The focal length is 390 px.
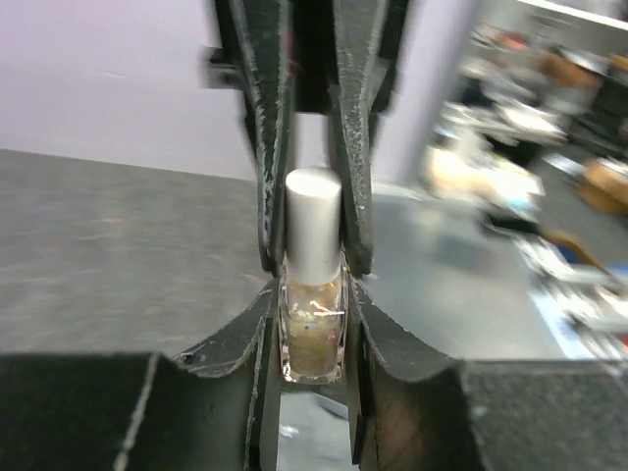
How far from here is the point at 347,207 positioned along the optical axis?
10.0 centimetres

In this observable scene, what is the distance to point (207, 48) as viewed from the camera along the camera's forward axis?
0.708 m

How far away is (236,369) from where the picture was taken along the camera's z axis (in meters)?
0.066

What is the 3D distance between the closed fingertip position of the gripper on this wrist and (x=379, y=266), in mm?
569

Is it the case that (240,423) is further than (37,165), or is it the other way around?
(37,165)

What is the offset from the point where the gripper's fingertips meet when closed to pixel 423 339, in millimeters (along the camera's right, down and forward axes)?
(163, 141, 449)

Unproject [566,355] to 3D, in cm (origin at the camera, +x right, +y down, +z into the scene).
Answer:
(40.4, 19.4, 62.3)

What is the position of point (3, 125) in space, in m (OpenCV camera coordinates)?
(-0.666, -0.236, 0.802)

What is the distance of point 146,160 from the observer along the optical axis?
85.4cm

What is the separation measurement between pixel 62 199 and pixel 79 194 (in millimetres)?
30

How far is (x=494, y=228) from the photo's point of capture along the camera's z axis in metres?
0.868

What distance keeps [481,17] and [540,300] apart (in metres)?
0.533

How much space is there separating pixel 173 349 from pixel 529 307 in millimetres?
607

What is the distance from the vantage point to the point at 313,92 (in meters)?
0.150

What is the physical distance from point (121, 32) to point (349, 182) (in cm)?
78.5

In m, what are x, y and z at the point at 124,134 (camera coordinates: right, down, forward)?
(-0.418, -0.218, 0.816)

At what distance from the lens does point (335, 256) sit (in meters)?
0.108

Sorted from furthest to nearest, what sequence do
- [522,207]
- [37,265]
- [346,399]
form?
[522,207] > [37,265] > [346,399]

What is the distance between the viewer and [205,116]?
0.792 metres

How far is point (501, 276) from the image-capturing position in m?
0.747

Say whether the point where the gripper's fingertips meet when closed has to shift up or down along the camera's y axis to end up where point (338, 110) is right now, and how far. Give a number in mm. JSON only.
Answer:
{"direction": "up", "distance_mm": 51}

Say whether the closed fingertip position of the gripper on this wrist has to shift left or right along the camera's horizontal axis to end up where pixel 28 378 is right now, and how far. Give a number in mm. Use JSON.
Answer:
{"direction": "left", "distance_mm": 23}

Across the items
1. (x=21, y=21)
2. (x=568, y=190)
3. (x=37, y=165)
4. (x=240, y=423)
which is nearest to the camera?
(x=240, y=423)

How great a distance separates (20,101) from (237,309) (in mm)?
647

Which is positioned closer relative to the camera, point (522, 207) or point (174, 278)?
point (174, 278)

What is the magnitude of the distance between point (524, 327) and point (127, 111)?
86.5cm

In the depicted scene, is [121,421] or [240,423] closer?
[121,421]
